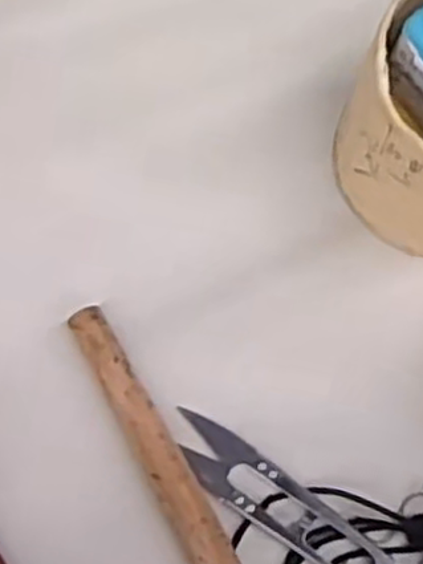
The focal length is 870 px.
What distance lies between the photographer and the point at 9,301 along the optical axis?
34.9cm

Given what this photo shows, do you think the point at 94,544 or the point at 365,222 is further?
the point at 365,222

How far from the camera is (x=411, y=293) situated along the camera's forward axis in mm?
355

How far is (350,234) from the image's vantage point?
1.187 ft

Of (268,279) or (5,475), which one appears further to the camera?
(268,279)

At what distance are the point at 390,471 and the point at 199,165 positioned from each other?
0.490 feet

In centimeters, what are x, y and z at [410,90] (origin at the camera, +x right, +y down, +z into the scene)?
(7.3, -7.0, 31.8)

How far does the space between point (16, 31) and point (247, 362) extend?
7.15 inches

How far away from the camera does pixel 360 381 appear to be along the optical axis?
0.346m

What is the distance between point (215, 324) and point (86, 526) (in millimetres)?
92

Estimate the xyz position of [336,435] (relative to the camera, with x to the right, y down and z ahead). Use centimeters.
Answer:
(4.9, 6.1, 34.0)

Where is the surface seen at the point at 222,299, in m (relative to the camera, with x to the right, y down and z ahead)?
(0.004, 0.007, 0.355)

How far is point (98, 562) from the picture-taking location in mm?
316

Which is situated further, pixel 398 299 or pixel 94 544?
pixel 398 299

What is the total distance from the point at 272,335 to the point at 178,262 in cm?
4.9

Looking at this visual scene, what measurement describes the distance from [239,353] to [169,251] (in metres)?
0.052

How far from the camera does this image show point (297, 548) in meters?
0.323

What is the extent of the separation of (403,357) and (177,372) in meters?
0.091

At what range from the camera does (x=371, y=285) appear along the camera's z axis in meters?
0.357

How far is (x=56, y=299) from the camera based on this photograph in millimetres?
350

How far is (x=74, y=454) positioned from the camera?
1.058ft
